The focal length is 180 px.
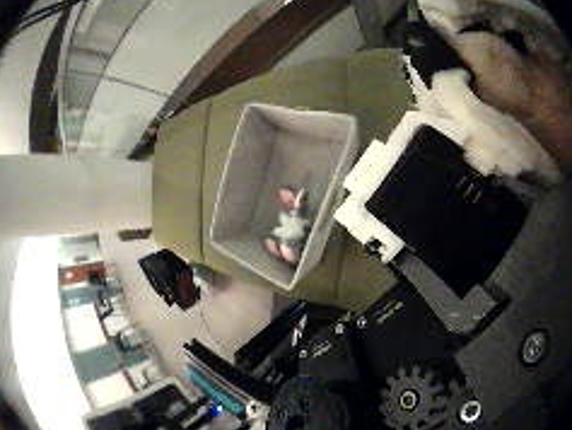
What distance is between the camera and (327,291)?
47.1cm

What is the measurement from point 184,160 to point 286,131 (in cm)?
55.5

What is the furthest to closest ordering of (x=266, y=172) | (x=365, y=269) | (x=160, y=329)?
1. (x=160, y=329)
2. (x=266, y=172)
3. (x=365, y=269)

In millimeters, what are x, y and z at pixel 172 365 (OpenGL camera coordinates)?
(-2135, -2814, -2362)

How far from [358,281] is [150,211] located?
1.511 metres

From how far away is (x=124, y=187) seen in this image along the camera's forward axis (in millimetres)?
1032

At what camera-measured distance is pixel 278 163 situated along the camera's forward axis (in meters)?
0.497

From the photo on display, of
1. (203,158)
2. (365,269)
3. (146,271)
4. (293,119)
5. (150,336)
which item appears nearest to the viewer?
(293,119)

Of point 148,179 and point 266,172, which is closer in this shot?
point 266,172

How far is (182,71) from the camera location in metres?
2.392

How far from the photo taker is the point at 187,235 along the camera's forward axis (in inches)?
30.53

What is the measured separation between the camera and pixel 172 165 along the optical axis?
2.709 ft

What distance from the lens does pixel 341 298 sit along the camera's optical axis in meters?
0.450

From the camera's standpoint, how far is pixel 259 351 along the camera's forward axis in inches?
14.07

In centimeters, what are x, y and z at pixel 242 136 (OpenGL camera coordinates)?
(-9.7, 17.6, -38.3)

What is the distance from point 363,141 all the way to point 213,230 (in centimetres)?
42.4

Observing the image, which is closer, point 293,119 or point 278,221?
point 293,119

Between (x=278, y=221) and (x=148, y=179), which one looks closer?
(x=278, y=221)

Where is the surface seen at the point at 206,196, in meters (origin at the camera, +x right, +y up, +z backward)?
(-0.319, 0.073, -0.692)

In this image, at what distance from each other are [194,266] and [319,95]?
5.392ft

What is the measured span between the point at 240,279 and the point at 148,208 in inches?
44.36

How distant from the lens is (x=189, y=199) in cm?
75.3

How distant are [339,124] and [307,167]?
164 millimetres
